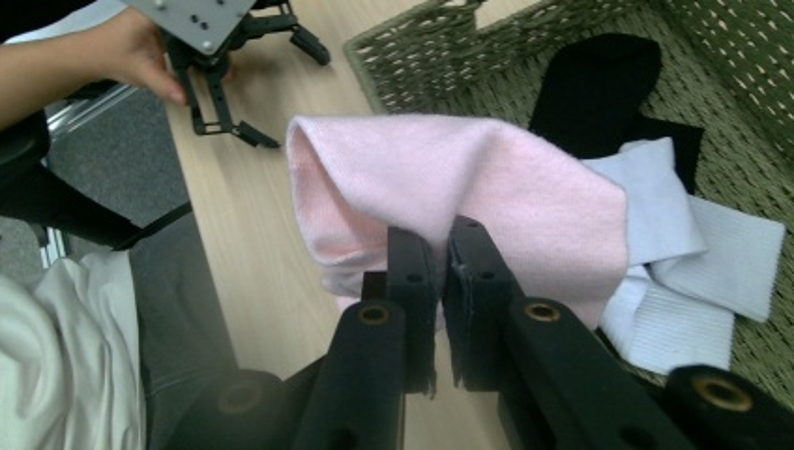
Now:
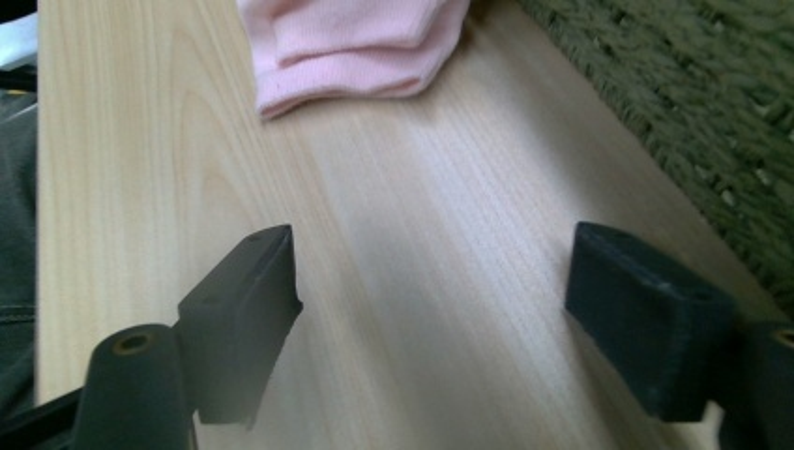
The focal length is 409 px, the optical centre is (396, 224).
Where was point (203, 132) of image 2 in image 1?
[310, 329]
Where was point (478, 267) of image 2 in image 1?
[431, 409]
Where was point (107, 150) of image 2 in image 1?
[263, 332]
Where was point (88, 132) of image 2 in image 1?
[251, 320]
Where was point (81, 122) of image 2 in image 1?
[245, 313]
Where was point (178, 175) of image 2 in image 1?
[302, 351]
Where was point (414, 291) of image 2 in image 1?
[407, 416]
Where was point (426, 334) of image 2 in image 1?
[411, 433]
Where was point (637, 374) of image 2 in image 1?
on the gripper
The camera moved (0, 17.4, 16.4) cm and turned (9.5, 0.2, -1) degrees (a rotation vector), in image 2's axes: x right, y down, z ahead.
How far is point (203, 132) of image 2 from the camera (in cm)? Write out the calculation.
Match in image 1: (310, 329)
Lens distortion: small
Without the rotation = (310, 329) rotated by (-9.5, -0.2, 1) degrees = (301, 404)
Disparity in y = 404 − 132 = 272 px
Pixels from centre = 404 − 224 = 180 px
Depth = (focal length × move down − pixels from centre × move ahead) ÷ disparity = (409 × 17.4 − 180 × 16.4) ÷ 272 = (7116.6 − 2952) ÷ 272 = 4164.6 ÷ 272 = 15.3 cm
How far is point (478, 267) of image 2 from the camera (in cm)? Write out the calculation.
Match in image 1: (431, 409)
Lens distortion: small
Without the rotation = (431, 409) rotated by (-9.5, -0.2, 1) degrees = (429, 499)
Disparity in y = 499 − 267 = 232 px
Pixels from centre = 499 − 224 = 275 px
Depth = (focal length × move down − pixels from centre × move ahead) ÷ disparity = (409 × 17.4 − 275 × 16.4) ÷ 232 = (7116.6 − 4510) ÷ 232 = 2606.6 ÷ 232 = 11.2 cm
